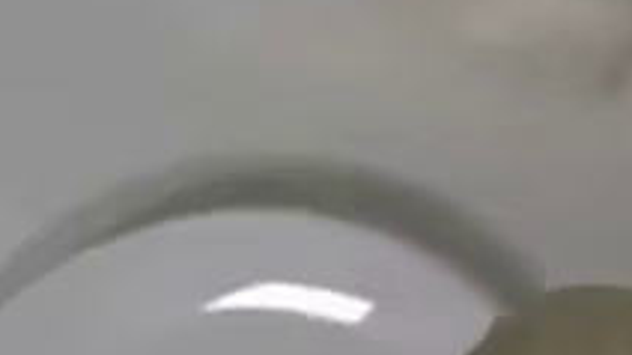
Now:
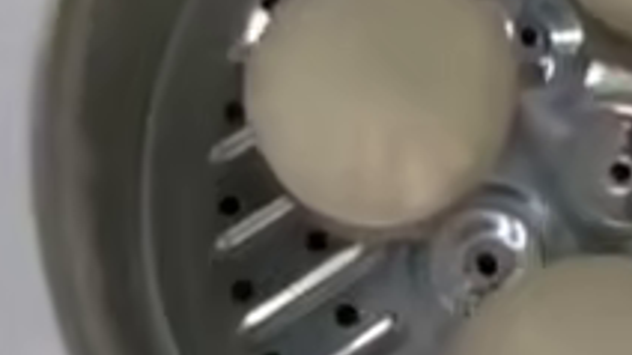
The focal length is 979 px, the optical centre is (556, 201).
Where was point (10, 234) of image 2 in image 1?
out of view
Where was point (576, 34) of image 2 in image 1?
out of view
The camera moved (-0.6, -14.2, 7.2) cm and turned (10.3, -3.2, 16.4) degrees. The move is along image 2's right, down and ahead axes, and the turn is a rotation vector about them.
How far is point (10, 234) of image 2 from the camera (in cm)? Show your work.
Same point in image 1: out of view, so can't triangulate
Depth by eye ~ 41.2 cm
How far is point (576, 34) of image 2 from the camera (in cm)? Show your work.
Same point in image 1: out of view, so can't triangulate
Depth by eye ~ 30.4 cm
